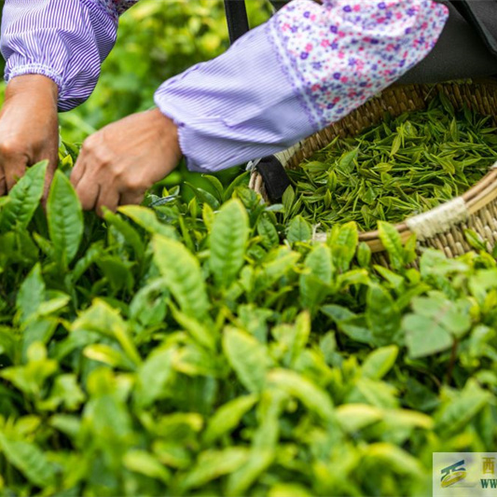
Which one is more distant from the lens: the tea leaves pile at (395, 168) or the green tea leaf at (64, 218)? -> The tea leaves pile
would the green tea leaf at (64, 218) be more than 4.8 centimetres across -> No
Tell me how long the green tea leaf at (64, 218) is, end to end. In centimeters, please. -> 8.3 centimetres
